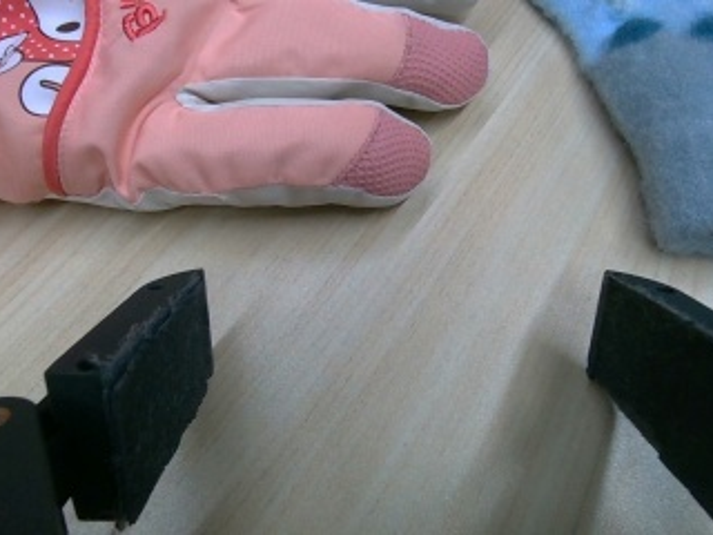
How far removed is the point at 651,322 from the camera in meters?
0.074

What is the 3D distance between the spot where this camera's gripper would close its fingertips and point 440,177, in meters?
0.034

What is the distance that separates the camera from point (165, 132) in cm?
10.0

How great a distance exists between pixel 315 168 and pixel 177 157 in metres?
0.029

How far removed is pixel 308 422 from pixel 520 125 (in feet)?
0.318

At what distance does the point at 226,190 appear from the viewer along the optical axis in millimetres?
103

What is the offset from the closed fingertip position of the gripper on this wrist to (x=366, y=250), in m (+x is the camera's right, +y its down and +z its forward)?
(-0.008, -0.010, 0.002)

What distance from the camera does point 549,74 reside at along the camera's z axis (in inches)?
5.66

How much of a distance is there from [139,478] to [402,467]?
4.8 cm

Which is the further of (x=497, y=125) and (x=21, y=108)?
(x=497, y=125)

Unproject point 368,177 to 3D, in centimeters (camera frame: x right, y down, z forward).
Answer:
(0.3, -2.0, 10.6)

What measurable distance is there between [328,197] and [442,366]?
44mm

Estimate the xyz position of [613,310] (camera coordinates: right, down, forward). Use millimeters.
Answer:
(45, 8, 83)

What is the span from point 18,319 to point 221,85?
68mm

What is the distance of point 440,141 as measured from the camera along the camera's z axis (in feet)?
0.430

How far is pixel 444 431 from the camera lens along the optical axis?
0.096 metres

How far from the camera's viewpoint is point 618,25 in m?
0.139

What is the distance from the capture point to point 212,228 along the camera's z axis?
118 mm

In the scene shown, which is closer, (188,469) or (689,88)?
(188,469)

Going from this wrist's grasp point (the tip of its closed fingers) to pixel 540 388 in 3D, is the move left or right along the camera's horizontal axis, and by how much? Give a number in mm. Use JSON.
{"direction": "right", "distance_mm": 27}

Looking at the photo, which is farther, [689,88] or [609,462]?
[689,88]

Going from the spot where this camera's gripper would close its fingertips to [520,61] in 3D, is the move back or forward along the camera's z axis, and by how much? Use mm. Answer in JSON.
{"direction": "forward", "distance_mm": 34}

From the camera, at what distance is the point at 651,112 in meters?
0.122

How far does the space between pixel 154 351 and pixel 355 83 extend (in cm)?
7.4

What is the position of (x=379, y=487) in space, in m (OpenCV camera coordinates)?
(0.004, 0.041, 0.091)
